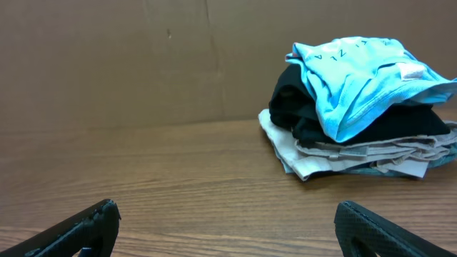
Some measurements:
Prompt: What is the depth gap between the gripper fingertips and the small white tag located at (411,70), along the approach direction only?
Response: 8.8 inches

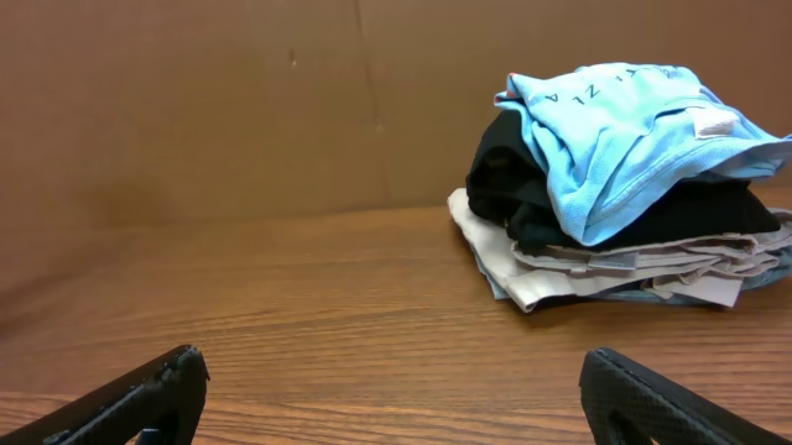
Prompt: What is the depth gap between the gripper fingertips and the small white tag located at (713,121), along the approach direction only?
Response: 8.7 inches

